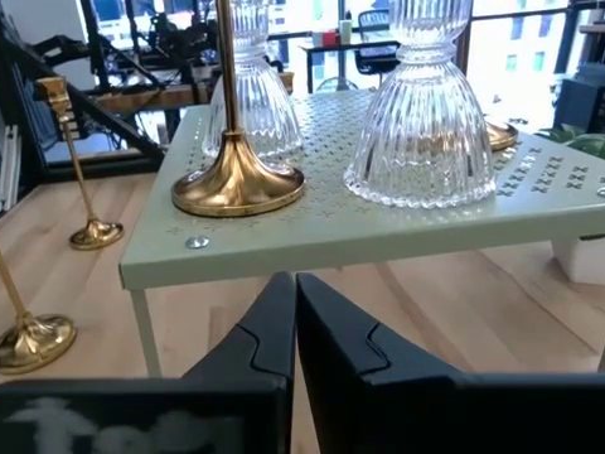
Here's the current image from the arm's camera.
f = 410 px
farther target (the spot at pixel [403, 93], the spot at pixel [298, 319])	The spot at pixel [403, 93]
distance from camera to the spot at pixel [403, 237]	0.161 meters
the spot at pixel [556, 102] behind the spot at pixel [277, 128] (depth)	3.067 meters
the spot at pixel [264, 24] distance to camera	0.252 meters
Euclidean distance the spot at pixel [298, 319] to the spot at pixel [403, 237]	0.081 meters
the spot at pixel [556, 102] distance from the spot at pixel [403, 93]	3.780 meters
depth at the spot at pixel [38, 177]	0.675 meters
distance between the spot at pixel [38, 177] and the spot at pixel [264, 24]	0.610 meters
